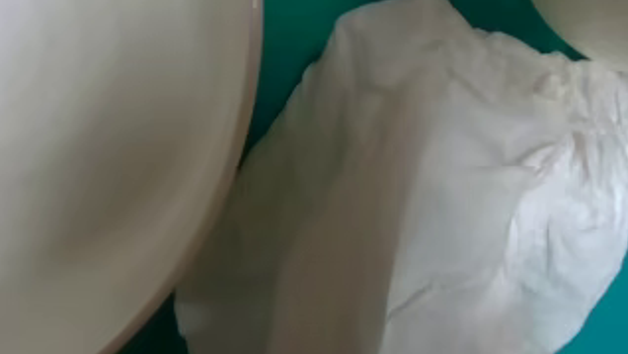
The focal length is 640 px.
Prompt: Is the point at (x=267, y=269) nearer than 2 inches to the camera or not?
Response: No.

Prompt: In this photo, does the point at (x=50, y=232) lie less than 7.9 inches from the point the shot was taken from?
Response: Yes.

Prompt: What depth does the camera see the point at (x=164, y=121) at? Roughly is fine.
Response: 5 inches.

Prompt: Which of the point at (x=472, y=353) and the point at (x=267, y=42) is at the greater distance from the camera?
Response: The point at (x=267, y=42).

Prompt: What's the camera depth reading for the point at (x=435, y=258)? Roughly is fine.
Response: 4 inches.

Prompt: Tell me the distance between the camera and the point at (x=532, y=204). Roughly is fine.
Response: 4 inches.

